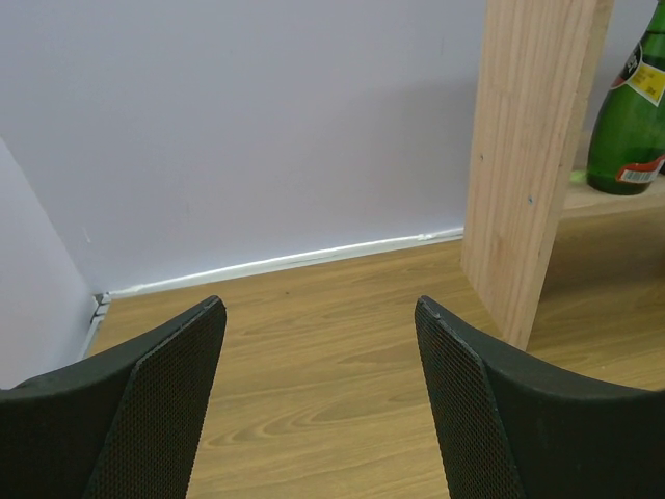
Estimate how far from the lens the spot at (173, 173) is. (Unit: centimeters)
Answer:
65.2 cm
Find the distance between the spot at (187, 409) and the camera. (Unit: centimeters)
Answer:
11.4 cm
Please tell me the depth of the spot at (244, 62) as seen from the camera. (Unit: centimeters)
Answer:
58.4 cm
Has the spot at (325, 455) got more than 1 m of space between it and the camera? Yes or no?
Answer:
No
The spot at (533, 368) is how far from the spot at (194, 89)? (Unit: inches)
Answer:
24.6 in
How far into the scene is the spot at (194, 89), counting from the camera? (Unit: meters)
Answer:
0.592 m
